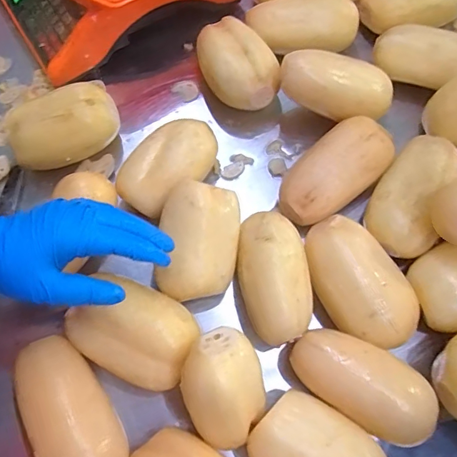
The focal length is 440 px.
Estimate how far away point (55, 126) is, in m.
0.478
